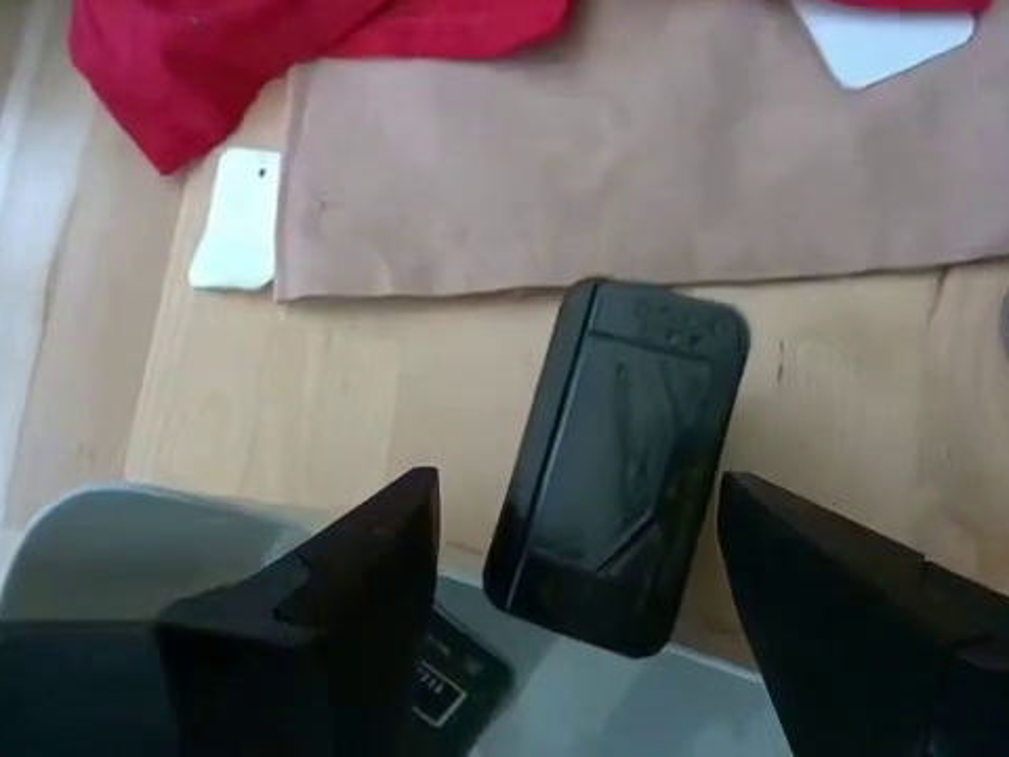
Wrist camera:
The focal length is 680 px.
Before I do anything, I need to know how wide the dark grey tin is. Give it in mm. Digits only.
31

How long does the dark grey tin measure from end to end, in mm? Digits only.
58

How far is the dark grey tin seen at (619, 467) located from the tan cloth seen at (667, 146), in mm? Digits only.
121

